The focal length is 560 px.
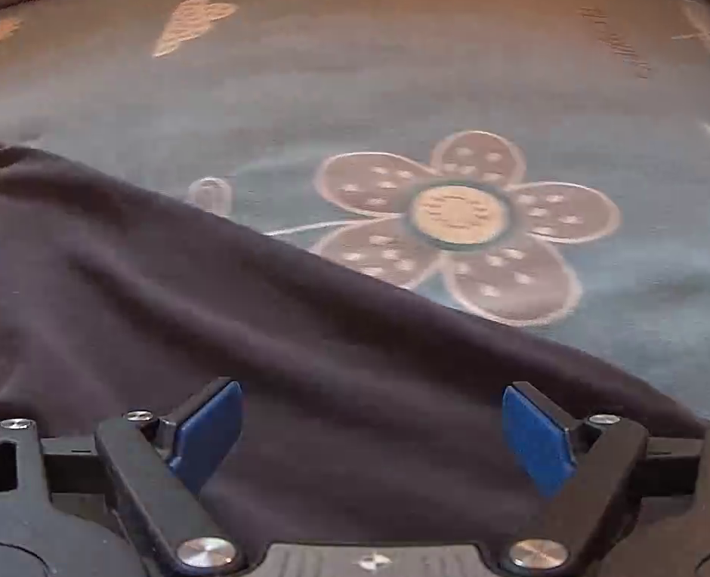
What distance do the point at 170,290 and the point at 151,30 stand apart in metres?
0.365

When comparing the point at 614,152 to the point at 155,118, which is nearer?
the point at 614,152

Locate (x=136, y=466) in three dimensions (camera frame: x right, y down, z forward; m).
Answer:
(-0.033, 0.027, 0.079)

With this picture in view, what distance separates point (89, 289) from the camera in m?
0.263

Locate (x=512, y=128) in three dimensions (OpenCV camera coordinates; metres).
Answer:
(0.097, -0.099, 0.329)

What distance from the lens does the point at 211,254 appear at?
0.892 ft

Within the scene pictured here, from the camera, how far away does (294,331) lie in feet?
0.778

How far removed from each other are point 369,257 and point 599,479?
0.671 ft

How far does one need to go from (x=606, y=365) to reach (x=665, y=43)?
0.347 metres

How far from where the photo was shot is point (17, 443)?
78 mm

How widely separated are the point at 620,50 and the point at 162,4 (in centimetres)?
47.7

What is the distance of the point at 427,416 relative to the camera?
7.95 inches

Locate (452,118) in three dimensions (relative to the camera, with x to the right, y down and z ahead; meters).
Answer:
(0.061, -0.107, 0.340)

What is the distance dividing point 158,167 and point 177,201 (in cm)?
5.5

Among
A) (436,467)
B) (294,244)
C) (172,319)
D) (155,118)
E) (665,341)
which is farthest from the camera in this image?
(155,118)

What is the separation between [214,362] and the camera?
230 millimetres

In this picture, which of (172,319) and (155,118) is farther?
(155,118)

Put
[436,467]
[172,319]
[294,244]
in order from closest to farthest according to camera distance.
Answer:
[436,467]
[172,319]
[294,244]

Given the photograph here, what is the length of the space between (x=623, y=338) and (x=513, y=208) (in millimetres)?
95

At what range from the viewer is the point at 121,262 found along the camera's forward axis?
0.274m

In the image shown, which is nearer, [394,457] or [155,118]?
[394,457]

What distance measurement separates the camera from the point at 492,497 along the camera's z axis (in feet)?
0.578

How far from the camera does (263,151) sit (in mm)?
336
